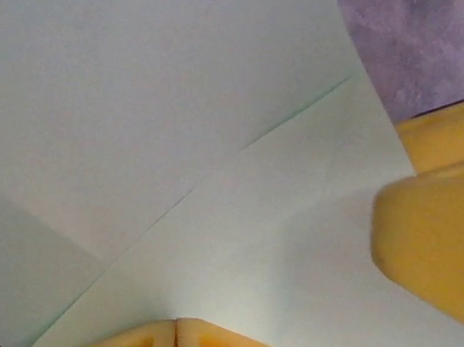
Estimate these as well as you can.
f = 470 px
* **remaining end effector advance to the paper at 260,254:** 1.9 centimetres
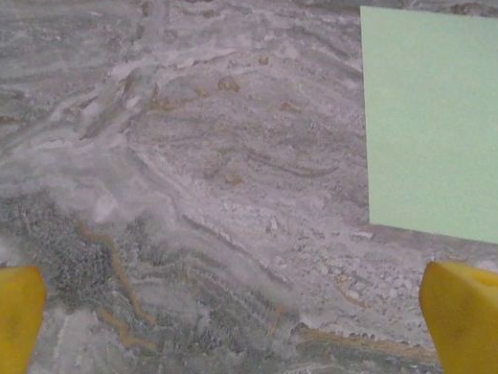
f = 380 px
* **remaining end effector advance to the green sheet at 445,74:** 17.4 centimetres
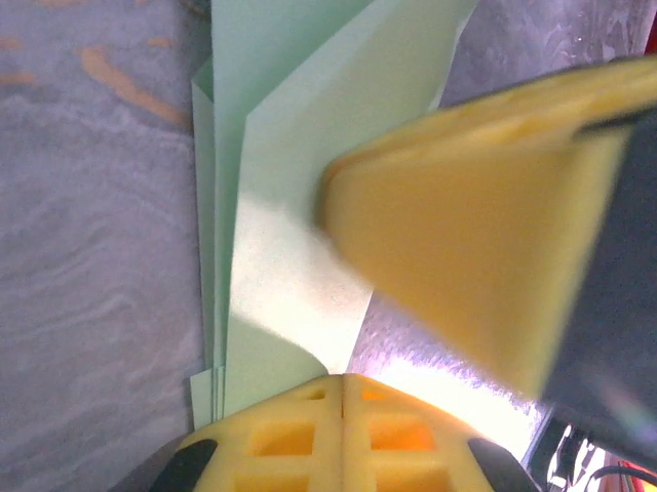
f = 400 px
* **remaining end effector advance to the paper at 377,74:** 2.0 centimetres
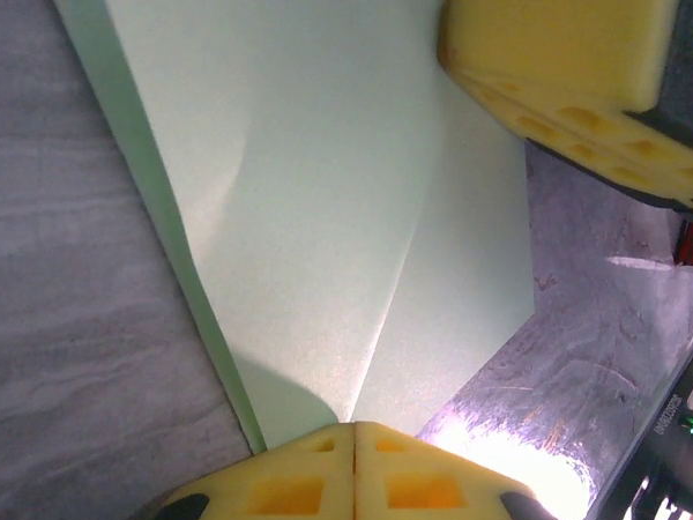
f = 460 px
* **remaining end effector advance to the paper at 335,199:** 1.0 centimetres
